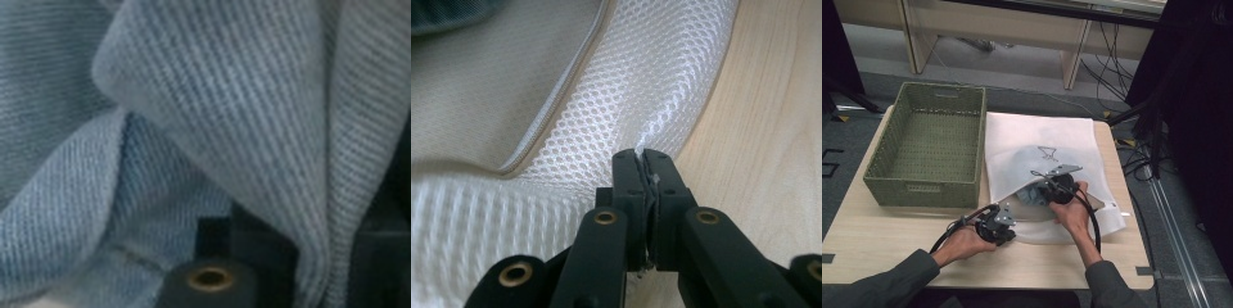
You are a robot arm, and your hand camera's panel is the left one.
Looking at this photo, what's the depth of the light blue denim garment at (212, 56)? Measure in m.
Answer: It's about 0.074m away.
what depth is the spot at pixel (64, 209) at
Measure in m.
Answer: Looks like 0.102m.
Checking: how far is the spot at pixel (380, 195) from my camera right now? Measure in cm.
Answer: Roughly 8.3cm.
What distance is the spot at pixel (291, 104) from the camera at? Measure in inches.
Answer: It's about 2.9in away.
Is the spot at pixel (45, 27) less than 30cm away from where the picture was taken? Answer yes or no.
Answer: Yes
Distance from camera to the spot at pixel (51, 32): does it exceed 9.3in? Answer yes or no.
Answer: No
